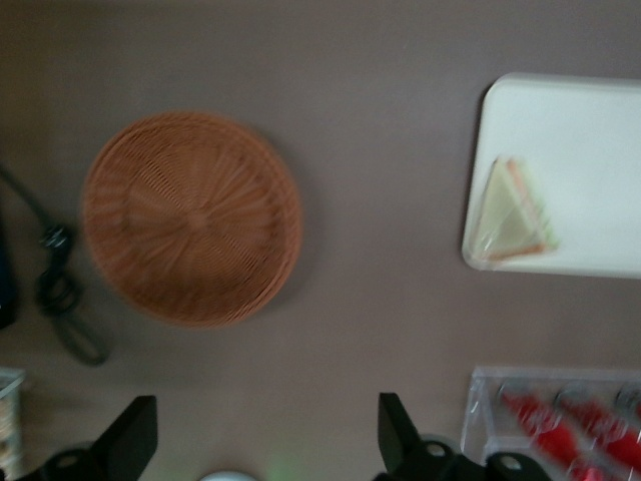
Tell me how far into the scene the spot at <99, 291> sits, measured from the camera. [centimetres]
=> 59.6 cm.
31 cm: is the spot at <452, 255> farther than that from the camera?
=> Yes.
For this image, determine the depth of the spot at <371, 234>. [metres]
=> 0.577 m.
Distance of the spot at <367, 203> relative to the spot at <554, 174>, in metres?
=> 0.272 m.
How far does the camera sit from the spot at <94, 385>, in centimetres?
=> 63.1 cm.
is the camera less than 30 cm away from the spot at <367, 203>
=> No.
